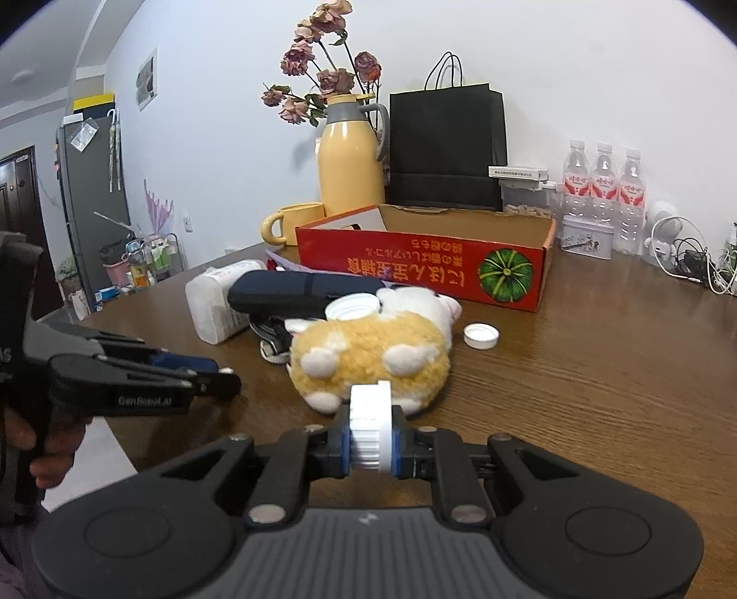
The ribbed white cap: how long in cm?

around 3.0 cm

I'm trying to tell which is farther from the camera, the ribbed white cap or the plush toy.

the plush toy

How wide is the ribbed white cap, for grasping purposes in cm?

around 1.4 cm

